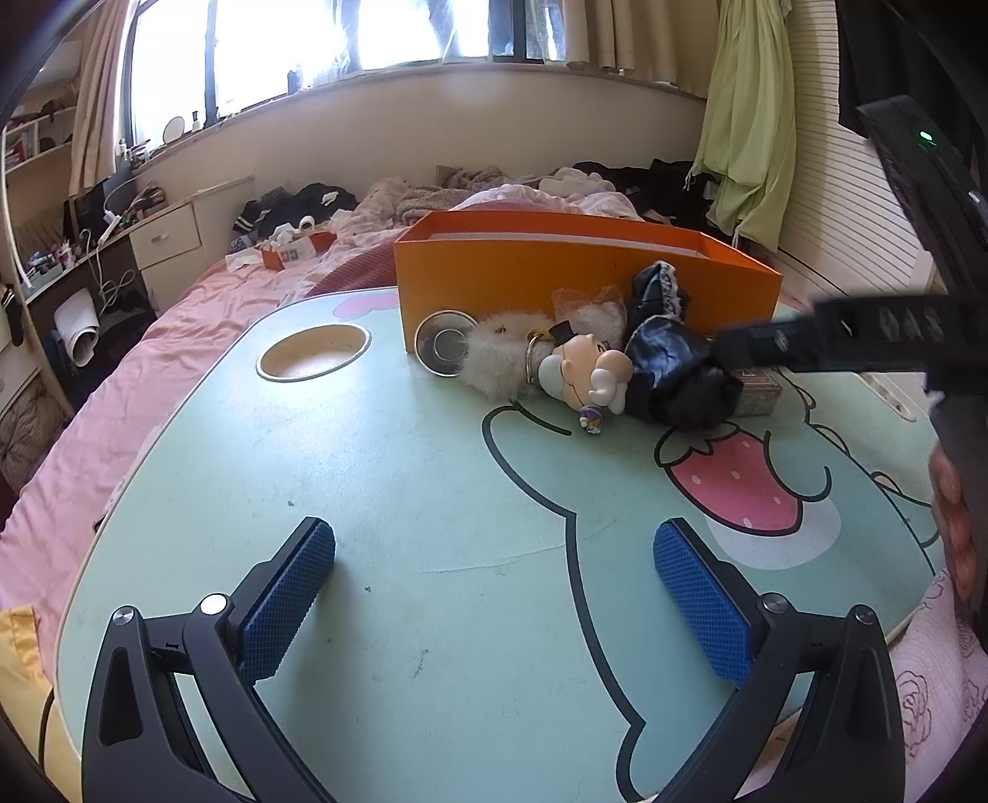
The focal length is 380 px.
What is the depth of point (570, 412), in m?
0.173
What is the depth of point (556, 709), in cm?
7.2
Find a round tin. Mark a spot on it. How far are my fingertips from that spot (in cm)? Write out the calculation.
Where the fingertips would meet: at (491, 513), depth ≈ 13.1 cm
Round tin: at (446, 341), depth ≈ 19.0 cm
Ahead = object depth − fingertip depth = 19.0 − 13.1 = 5.9 cm
Right of the fingertips ≈ -2.3 cm
Down from the fingertips ≈ -7.2 cm
Straight-line distance = √(ahead² + right² + down²) = √(5.9² + (-2.3)² + (-7.2)²) = 9.6 cm
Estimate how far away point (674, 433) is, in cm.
16.0
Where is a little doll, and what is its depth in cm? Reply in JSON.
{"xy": [581, 371], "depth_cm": 14.9}
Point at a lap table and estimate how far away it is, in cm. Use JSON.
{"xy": [396, 507], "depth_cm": 12.8}
